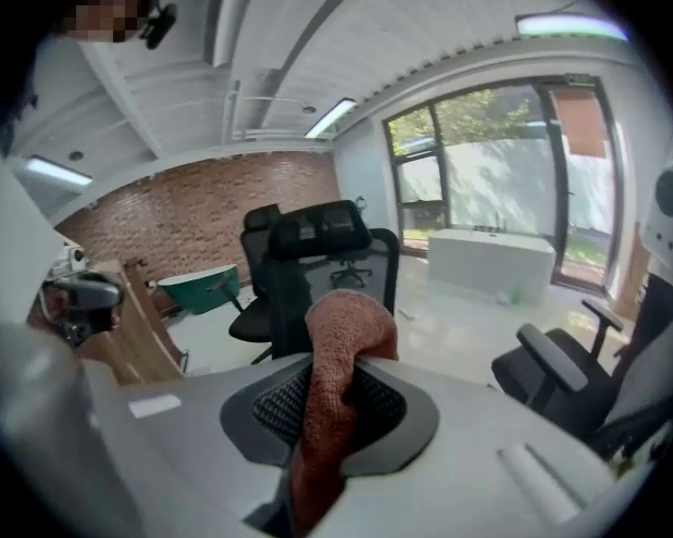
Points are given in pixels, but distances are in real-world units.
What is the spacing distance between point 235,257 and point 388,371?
128.24 inches

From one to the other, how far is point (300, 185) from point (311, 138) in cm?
116.7

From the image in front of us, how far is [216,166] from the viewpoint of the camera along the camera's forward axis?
87.82 inches

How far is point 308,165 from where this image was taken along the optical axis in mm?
3236

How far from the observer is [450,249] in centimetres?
174.6

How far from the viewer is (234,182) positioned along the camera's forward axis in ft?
8.096

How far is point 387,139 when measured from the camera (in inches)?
101.81

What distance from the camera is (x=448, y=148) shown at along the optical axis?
187.4 centimetres

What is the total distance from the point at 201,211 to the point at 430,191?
3876mm

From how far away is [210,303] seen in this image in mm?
2147

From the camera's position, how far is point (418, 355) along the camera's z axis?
1017 mm

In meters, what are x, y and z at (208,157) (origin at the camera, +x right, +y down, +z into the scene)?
(-2.232, -1.976, 2.090)

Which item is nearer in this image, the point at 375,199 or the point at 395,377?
the point at 395,377

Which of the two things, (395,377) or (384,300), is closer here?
(395,377)

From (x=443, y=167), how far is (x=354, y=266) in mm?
2719

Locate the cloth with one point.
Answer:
(334,395)

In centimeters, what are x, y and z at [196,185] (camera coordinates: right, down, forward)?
(-237.9, -144.1, 209.5)

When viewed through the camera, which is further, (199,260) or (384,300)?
(199,260)
